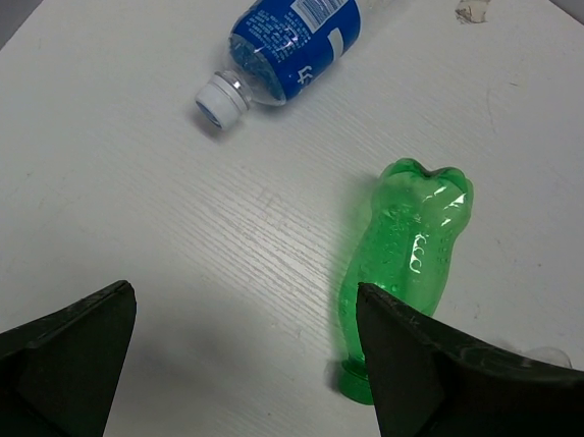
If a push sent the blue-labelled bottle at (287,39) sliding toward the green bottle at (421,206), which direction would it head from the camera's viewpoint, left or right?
Right.
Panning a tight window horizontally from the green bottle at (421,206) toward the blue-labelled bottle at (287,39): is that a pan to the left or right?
Left.
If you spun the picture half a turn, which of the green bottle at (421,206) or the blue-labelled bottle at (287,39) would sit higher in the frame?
The green bottle.
